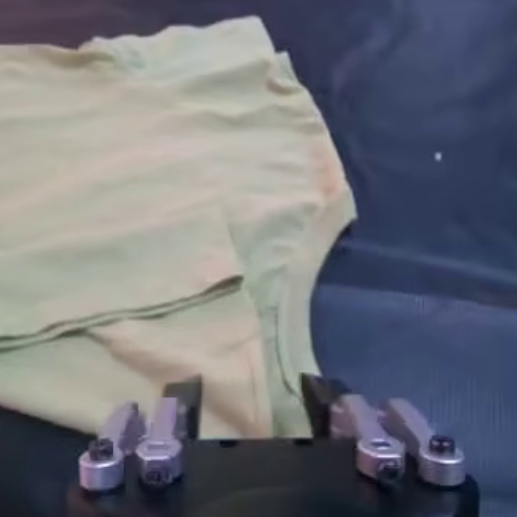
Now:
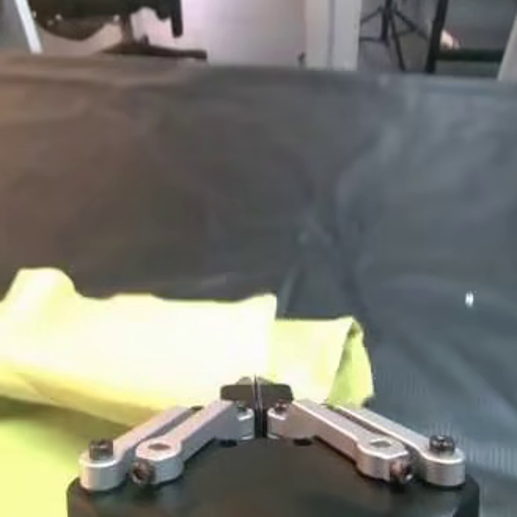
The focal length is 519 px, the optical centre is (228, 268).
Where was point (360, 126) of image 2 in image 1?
[353, 21]
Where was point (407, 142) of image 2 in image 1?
[395, 34]
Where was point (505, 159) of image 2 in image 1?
[480, 48]
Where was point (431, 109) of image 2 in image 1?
[418, 6]
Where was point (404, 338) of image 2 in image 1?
[385, 186]
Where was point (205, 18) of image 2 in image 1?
out of view
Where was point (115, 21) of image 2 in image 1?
out of view
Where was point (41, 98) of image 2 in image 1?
out of view
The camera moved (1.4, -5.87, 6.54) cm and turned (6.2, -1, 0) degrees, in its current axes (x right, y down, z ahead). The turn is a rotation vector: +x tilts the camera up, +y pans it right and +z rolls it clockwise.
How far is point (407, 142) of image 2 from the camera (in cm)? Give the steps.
In image 1: (395, 34)
Lens distortion: small
Without the rotation = (395, 34) rotated by (-6.2, 1, 0) degrees = (398, 98)
Parallax in y = 98 - 142 = -44 px
Pixels from centre = 98 - 268 = -170 px
Depth = (focal length * move down - pixels from centre * move ahead) / parallax = (519 * (-5.87) - (-170) * 6.54) / (-44) = (-3046.53 - (-1111.8)) / (-44) = -1934.73 / (-44) = 44.0 cm
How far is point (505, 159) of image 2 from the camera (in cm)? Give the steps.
In image 1: (480, 48)
Lens distortion: small
Without the rotation = (480, 48) rotated by (-6.2, 1, 0) degrees = (481, 110)
Parallax in y = 110 - 159 = -49 px
Pixels from centre = 110 - 268 = -158 px
Depth = (focal length * move down - pixels from centre * move ahead) / parallax = (519 * (-5.87) - (-158) * 6.54) / (-49) = (-3046.53 - (-1033.32)) / (-49) = -2013.21 / (-49) = 41.1 cm
